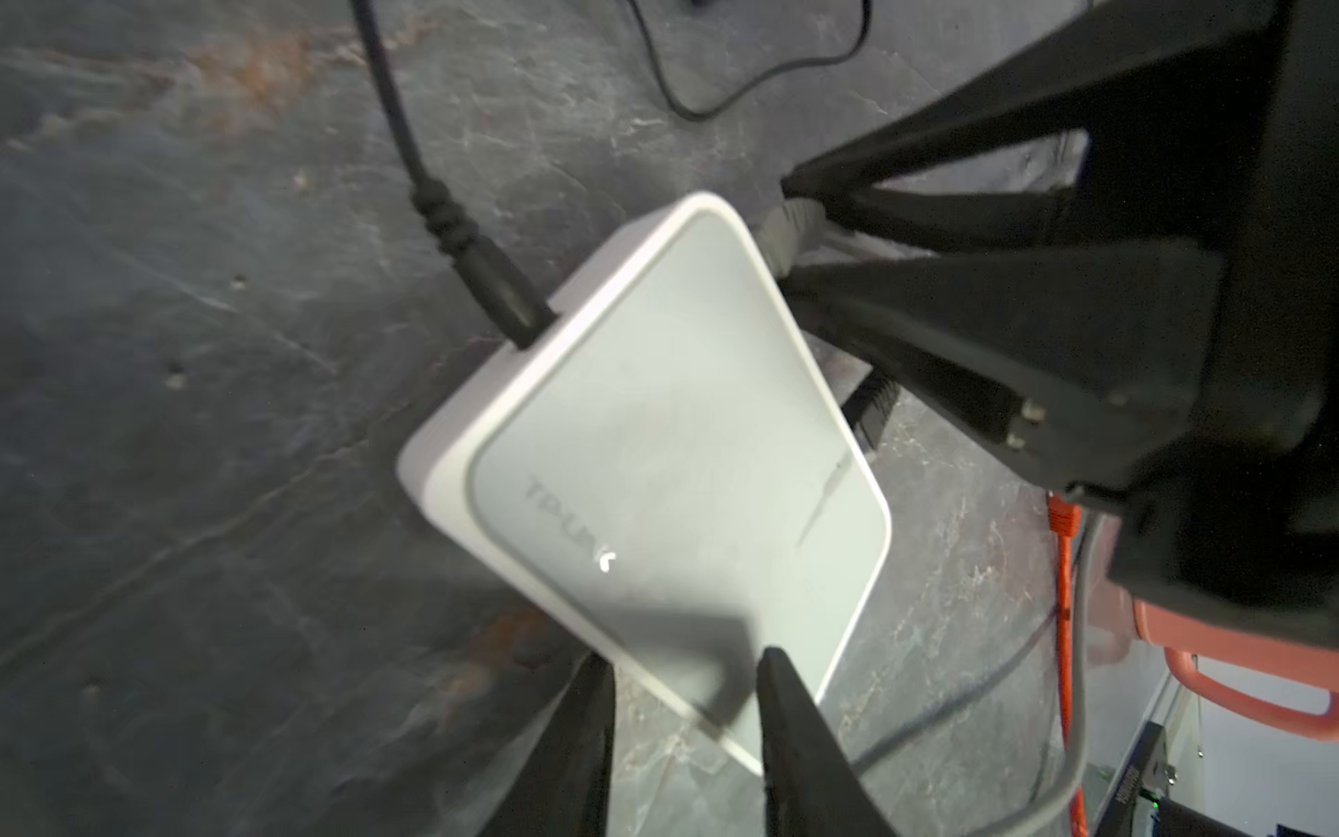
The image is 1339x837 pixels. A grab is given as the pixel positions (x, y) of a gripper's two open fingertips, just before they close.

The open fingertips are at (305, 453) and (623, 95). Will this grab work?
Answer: No

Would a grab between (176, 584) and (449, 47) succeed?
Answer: No

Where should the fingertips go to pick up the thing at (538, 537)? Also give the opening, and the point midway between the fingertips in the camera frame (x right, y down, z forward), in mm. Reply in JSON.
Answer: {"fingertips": [[490, 633], [642, 199]], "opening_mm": 88, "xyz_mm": [-21, -3, 95]}

